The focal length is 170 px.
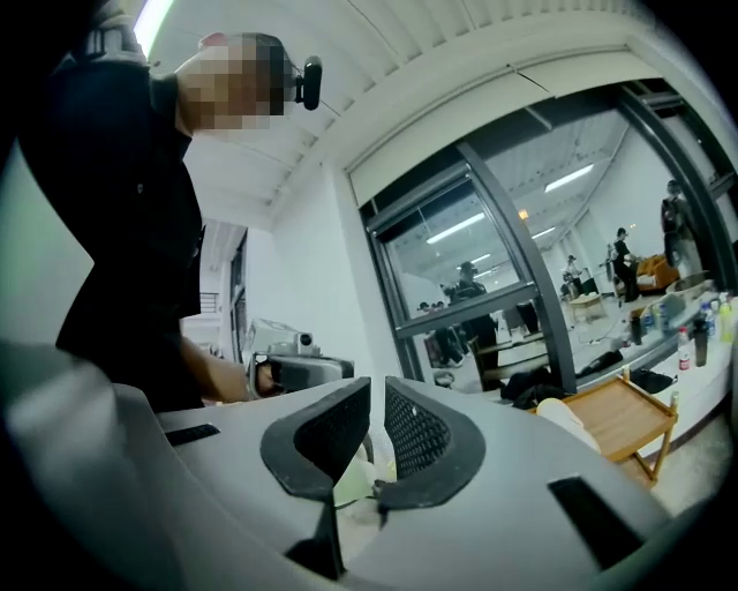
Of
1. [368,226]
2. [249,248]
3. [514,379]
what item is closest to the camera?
[514,379]

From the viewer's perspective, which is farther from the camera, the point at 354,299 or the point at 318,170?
the point at 318,170

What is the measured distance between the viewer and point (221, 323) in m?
4.447

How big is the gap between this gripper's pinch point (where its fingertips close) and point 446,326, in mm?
942

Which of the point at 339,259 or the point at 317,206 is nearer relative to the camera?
the point at 339,259

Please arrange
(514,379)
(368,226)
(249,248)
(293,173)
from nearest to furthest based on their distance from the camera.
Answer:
1. (514,379)
2. (368,226)
3. (293,173)
4. (249,248)

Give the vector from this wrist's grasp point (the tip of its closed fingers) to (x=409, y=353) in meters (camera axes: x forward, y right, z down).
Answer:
(1.069, 0.249, 0.356)

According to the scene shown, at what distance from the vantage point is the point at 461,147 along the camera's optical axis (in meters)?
0.871

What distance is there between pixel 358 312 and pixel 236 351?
5.110 metres

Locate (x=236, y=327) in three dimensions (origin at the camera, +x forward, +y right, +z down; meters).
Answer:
(4.075, -3.833, 0.888)

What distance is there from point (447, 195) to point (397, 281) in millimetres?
682

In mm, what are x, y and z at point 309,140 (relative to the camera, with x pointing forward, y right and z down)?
(1300, -632, -1493)

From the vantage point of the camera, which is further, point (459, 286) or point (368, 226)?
point (368, 226)

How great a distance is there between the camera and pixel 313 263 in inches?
51.06

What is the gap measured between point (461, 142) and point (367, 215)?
885 millimetres

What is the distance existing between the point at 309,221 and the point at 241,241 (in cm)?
493.3

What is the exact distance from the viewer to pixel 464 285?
3.233 ft

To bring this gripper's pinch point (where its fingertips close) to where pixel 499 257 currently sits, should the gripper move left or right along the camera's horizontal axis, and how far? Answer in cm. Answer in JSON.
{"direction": "right", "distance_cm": 72.0}

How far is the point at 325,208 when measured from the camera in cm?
125.9

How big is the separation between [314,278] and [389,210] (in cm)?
75.3

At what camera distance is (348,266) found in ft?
3.463

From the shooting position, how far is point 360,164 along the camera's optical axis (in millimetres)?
1367

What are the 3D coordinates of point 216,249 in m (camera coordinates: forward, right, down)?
(4.505, -5.248, -1.496)

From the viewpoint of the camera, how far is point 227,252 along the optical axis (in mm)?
4790

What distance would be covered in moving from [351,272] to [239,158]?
1.686m

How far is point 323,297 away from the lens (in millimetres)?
1192

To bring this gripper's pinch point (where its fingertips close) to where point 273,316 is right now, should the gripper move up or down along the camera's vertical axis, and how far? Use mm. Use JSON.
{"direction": "down", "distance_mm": 180}
